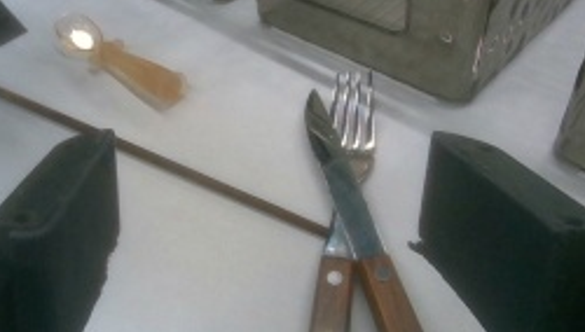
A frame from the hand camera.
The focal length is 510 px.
is the surface at 576,188 further away than 30 cm from cam
no

is the surface at 193,176 further away than 20 cm from cam
yes

is the surface at 15,183 further away than 10 cm from cam
yes

is the surface at 478,104 further away than 40 cm from cam
no

